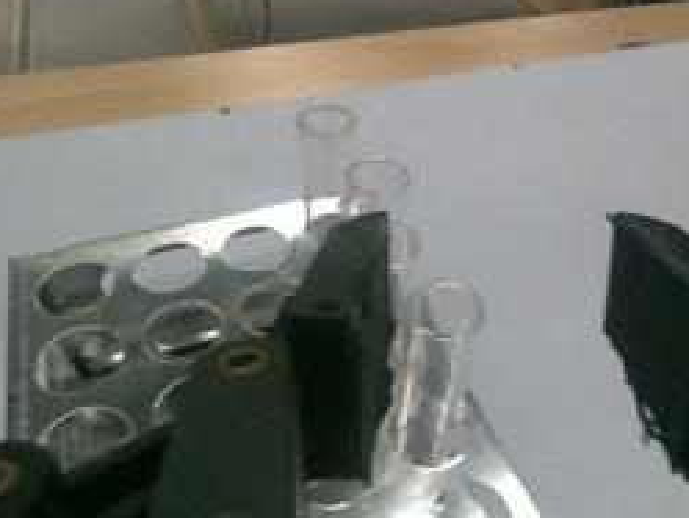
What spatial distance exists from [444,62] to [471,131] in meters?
0.121

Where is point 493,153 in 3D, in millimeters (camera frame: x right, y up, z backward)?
(86, 61, -337)

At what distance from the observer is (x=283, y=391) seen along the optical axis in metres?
0.069

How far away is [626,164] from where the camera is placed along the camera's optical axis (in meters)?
0.333

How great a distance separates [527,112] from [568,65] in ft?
0.259

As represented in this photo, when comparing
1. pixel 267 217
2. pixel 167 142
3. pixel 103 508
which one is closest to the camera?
pixel 103 508

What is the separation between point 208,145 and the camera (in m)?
0.336

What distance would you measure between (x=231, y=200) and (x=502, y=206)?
0.447ft

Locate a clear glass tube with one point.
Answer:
(441, 347)

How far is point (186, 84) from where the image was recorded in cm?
41.7

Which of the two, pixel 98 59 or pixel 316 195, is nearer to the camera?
pixel 316 195

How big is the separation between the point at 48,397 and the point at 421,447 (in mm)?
85

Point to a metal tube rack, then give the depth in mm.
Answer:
[103,306], 165 mm

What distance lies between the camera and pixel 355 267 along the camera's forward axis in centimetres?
8.8

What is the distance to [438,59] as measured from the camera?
0.450 m

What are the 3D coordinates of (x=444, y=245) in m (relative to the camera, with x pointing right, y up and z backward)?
(0.048, 0.007, -0.286)

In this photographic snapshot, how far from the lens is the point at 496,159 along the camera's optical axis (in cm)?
33.4

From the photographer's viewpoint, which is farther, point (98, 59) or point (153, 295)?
point (98, 59)

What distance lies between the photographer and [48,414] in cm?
14.5
